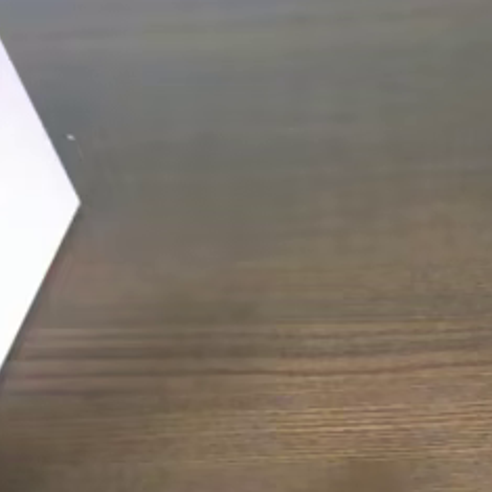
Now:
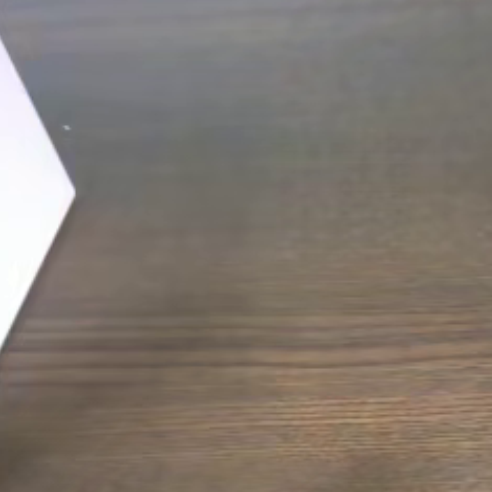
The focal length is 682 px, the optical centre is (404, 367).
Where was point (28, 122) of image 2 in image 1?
[33, 133]
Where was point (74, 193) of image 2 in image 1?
[79, 203]
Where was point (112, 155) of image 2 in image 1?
[115, 165]
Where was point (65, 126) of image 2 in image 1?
[69, 136]
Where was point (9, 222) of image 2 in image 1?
[14, 233]
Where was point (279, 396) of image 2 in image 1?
[281, 404]
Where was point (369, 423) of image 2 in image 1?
[370, 431]
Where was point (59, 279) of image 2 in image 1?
[63, 288]
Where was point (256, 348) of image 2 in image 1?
[258, 356]
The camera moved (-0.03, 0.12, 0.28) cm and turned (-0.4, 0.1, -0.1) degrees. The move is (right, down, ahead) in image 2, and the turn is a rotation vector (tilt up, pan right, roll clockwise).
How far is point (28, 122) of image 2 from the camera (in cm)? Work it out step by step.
In image 1: (33, 133)
Lens distortion: small
With the camera's turn undone = (33, 133) rotated by (0.4, -0.1, 0.1) degrees = (31, 127)
Disparity in y = 127 − 122 = 5 px, too small to triangulate
Estimated depth ≈ 30.5 cm
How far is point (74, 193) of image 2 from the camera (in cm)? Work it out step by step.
In image 1: (79, 203)
Lens distortion: small
With the camera's turn undone = (79, 203) rotated by (0.4, -0.1, 0.1) degrees = (77, 197)
Disparity in y = 197 − 193 = 4 px, too small to triangulate
Estimated depth ≈ 35.2 cm
